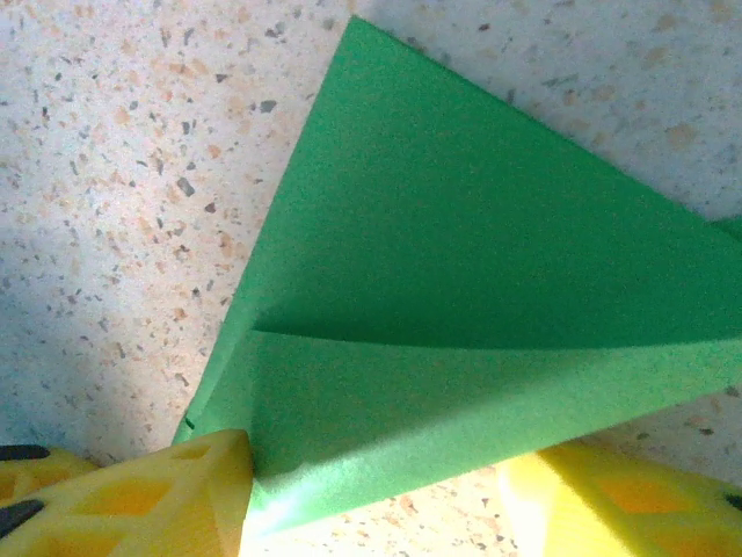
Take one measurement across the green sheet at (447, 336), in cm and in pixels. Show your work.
True size ≈ 7.5 cm
Edges: (253, 253), (633, 416)
Size in the image = sqrt((633 - 253)^2 + (416 - 253)^2) = 413 px
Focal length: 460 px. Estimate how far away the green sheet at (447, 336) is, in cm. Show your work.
Depth = focal length * true size / size in the image = 460 * 7.5 / 413 = 8.4 cm
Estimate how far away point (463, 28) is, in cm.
7.0
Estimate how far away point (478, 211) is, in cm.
7.3
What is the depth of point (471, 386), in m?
0.076
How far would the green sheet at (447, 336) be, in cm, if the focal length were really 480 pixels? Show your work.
Depth = focal length * true size / size in the image = 480 * 7.5 / 413 = 8.7 cm
